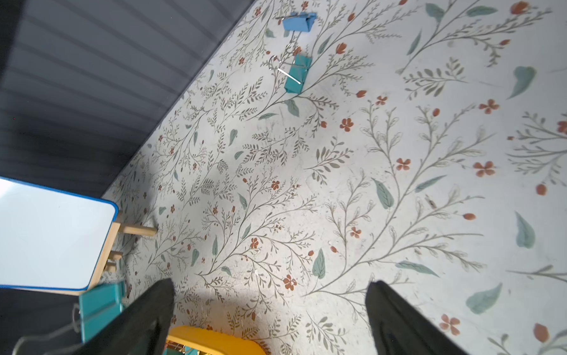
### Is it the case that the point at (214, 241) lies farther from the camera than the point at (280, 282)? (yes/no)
yes

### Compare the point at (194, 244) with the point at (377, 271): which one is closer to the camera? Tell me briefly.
the point at (377, 271)

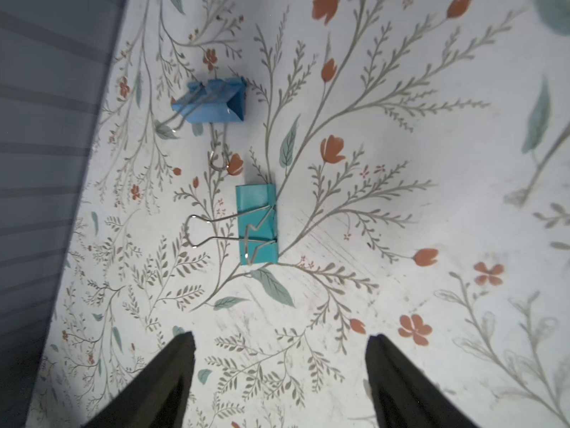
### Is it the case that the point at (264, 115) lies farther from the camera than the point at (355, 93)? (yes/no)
yes

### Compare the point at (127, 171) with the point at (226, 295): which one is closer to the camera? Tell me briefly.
the point at (226, 295)

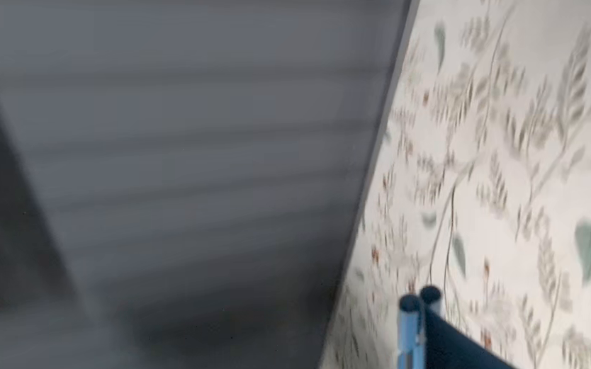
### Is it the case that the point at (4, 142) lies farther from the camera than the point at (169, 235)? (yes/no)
no

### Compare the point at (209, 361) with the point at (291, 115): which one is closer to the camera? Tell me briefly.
the point at (291, 115)

